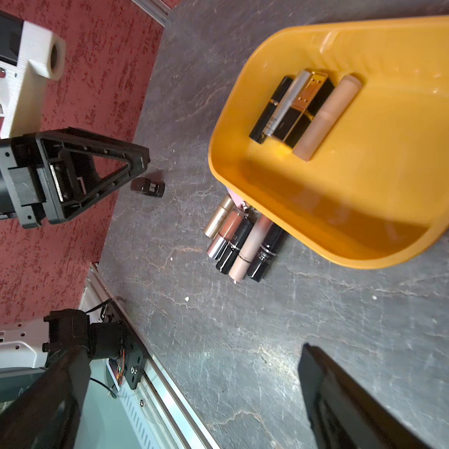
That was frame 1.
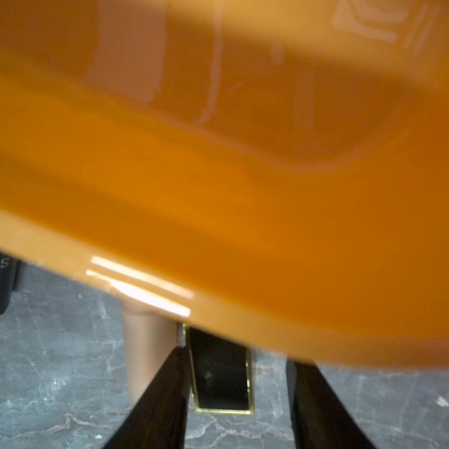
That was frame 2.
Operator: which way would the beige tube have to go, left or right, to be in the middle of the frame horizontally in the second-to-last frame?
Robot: Left.
